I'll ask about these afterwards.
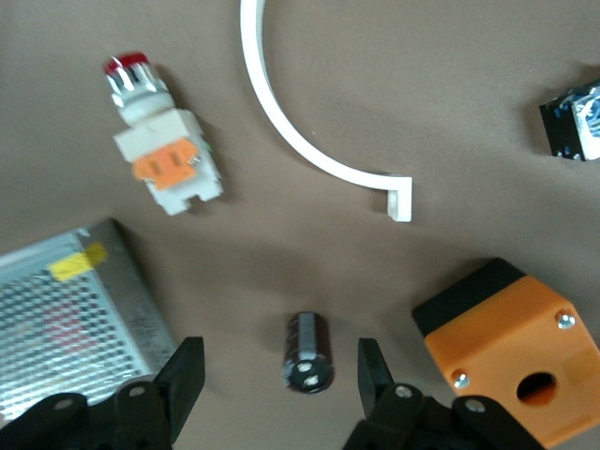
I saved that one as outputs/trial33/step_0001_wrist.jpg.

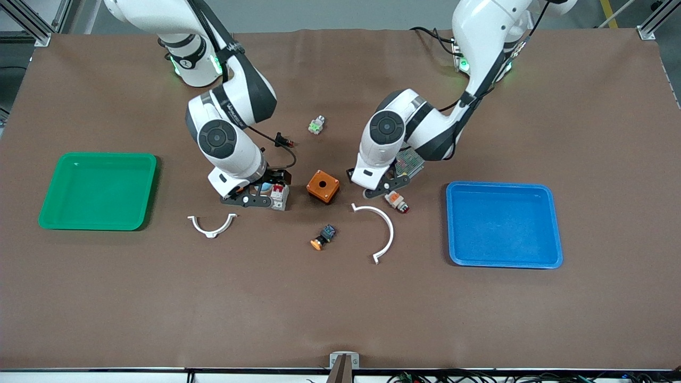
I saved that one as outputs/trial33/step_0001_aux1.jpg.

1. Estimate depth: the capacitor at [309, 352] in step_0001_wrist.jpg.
19.8 centimetres
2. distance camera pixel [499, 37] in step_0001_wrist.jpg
19.8 centimetres
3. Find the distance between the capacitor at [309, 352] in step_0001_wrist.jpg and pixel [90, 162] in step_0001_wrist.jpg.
17.0 centimetres
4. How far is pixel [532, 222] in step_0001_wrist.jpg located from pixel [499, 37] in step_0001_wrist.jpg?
11.1 centimetres
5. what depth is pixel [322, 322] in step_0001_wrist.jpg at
23.3 centimetres
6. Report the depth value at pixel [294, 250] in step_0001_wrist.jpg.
23.1 centimetres
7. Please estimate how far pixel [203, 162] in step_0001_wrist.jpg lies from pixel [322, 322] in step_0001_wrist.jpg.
12.2 centimetres
